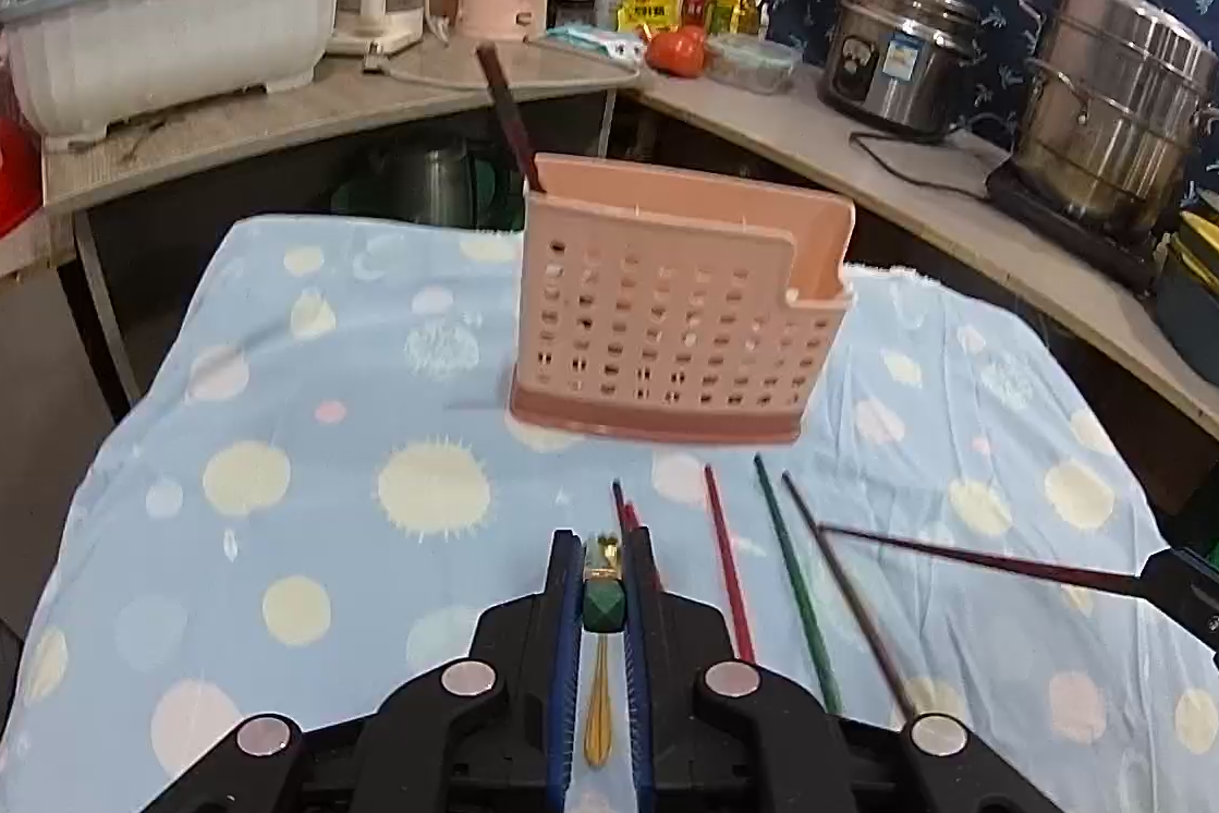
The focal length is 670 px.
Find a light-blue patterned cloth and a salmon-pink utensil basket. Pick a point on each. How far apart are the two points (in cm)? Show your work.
Light-blue patterned cloth: at (300, 524), depth ≈ 32.0 cm
Salmon-pink utensil basket: at (681, 303), depth ≈ 35.0 cm
Difference across the image ≈ 23.0 cm
Depth difference = 35.0 - 32.0 = 3.0 cm
Straight-line distance = √(difference across the image² + depth difference²) = √(23.0² + 3.0²) = 23.2 cm
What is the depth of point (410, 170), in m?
0.901
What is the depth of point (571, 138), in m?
1.021
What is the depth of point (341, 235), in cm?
52.2
